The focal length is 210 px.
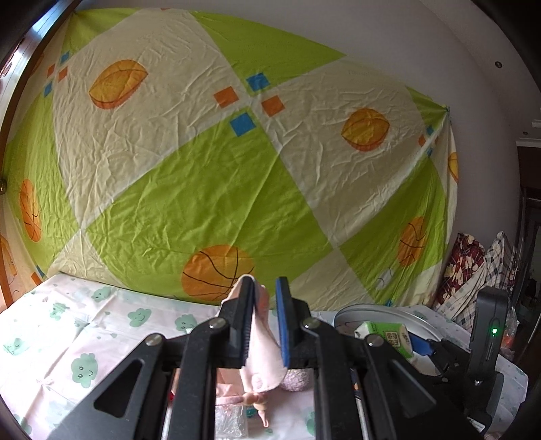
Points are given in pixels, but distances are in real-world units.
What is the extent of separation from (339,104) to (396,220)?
34.6cm

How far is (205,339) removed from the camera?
6.6 centimetres

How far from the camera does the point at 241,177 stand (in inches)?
14.26

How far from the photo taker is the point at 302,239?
419mm

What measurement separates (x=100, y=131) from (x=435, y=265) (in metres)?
0.999

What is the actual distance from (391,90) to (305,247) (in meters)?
0.500

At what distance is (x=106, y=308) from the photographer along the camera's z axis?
0.306 meters

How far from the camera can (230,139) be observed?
0.343 metres

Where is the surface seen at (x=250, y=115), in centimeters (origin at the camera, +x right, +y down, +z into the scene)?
(-2.7, -21.4, 34.1)

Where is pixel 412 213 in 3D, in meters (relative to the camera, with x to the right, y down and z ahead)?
(0.439, -0.053, 0.499)

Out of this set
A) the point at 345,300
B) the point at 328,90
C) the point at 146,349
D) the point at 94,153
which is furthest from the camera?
the point at 345,300

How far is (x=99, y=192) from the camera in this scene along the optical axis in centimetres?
30.6

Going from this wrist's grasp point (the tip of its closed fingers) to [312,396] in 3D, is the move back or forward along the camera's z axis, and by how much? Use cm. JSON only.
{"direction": "forward", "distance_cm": 9.5}

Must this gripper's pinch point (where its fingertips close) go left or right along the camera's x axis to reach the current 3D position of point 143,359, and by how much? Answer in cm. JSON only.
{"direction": "left", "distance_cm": 4.1}

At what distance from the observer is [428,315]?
48.5cm

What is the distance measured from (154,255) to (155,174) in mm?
153

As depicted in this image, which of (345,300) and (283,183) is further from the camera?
(345,300)

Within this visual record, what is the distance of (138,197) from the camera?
1.080 ft

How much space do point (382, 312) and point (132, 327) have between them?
0.541m

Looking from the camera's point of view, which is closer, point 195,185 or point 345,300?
point 195,185

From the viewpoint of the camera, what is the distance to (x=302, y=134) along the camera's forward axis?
0.369m

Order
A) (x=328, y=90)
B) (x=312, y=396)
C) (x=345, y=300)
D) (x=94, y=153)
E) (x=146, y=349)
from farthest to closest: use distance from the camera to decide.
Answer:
(x=345, y=300) > (x=328, y=90) > (x=94, y=153) > (x=312, y=396) > (x=146, y=349)

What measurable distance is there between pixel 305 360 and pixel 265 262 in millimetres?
352

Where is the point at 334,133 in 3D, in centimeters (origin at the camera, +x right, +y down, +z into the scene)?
(14.7, -20.6, 38.2)

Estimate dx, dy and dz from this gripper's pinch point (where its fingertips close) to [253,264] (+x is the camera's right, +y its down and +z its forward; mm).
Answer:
(-22, 32, 280)

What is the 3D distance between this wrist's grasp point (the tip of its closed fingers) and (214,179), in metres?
0.270

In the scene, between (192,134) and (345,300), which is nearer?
(192,134)
